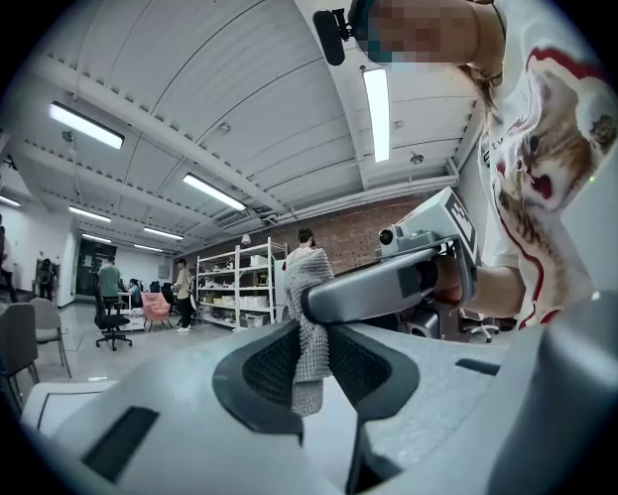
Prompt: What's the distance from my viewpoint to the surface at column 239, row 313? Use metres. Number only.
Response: 3.09

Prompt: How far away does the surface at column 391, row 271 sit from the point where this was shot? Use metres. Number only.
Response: 0.09

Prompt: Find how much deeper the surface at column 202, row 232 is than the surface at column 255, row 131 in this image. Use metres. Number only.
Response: 2.88

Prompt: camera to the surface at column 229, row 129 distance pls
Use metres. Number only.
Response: 1.54

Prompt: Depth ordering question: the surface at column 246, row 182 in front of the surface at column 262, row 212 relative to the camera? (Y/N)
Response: Y

